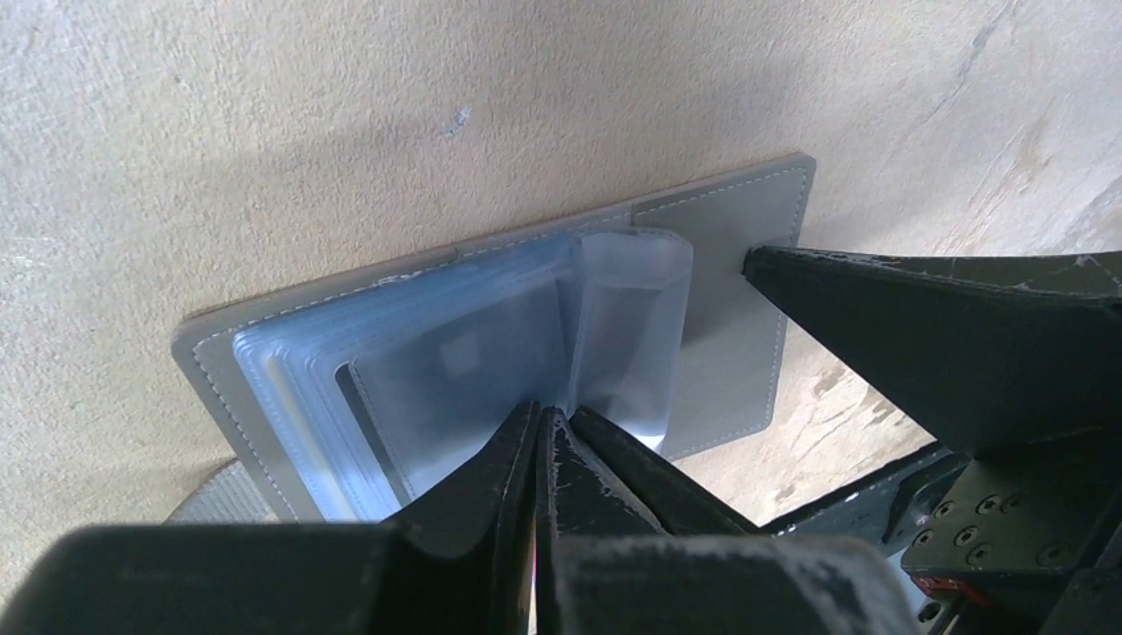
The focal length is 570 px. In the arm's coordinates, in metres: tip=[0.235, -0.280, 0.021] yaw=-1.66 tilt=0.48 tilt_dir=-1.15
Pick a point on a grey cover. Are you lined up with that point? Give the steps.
Grey cover: pixel (737, 211)
Where the gripper would land: (519, 381)
Error right in the image ≈ 0.065 m
Error up in the image ≈ 0.041 m
Image right, in the arm's axes = (cos(yaw), sin(yaw)) = (cos(-1.66), sin(-1.66)) = (-0.089, -0.996)
Image up, in the arm's axes = (-sin(yaw), cos(yaw)) = (0.996, -0.089)
Move = error right × image right + error up × image up = 0.065 × (-0.089, -0.996) + 0.041 × (0.996, -0.089) = (0.035, -0.068) m
Target = tip + move = (0.235, -0.280) + (0.035, -0.068) = (0.270, -0.348) m
Distance to move = √(0.035² + (-0.068)²) = 0.076 m
Lined up (within 0.02 m)? 0.076 ≥ 0.02, so no
